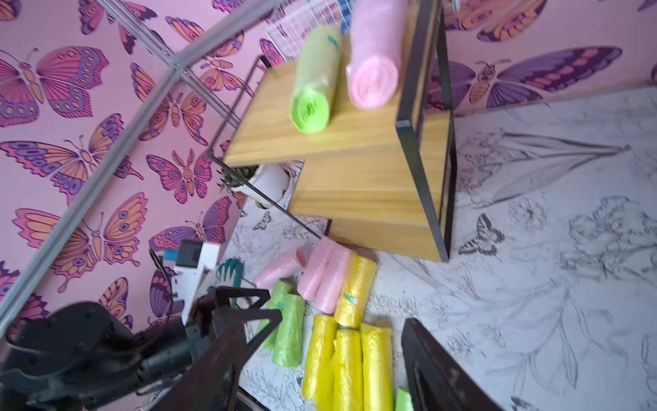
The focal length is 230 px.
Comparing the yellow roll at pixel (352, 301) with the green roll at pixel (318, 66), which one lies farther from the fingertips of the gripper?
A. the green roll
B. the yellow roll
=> B
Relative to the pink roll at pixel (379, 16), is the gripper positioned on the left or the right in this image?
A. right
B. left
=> B
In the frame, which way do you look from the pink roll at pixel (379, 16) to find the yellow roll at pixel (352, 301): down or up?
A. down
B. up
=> A
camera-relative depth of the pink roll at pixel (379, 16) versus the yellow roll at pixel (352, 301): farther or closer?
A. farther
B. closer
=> B
